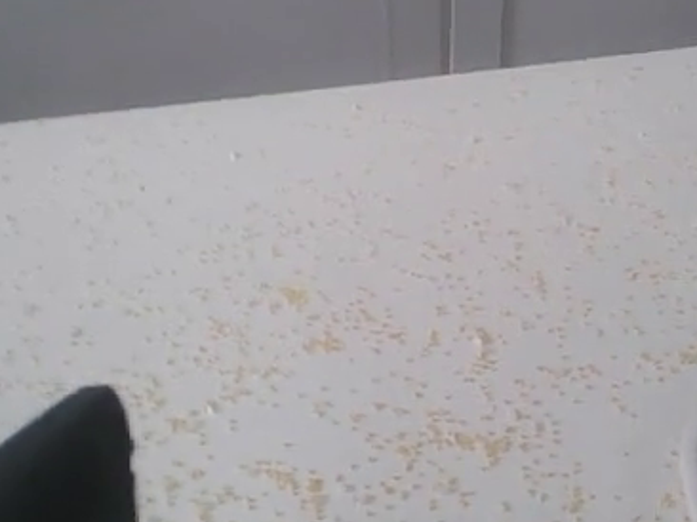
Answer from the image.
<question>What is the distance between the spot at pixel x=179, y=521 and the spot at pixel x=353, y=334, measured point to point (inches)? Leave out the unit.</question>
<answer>3.6</answer>
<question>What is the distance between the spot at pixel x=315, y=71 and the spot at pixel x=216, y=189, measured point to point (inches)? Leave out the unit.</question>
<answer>22.0</answer>
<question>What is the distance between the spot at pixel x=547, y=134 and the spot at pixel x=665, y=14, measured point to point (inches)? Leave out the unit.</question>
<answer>24.6</answer>
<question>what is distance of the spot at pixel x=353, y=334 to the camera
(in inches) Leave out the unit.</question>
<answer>14.0</answer>
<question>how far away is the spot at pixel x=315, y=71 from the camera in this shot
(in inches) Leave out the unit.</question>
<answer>37.8</answer>
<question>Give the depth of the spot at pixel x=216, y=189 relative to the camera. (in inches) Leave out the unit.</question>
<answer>16.8</answer>
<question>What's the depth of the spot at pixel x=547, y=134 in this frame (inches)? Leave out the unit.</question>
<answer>18.1</answer>
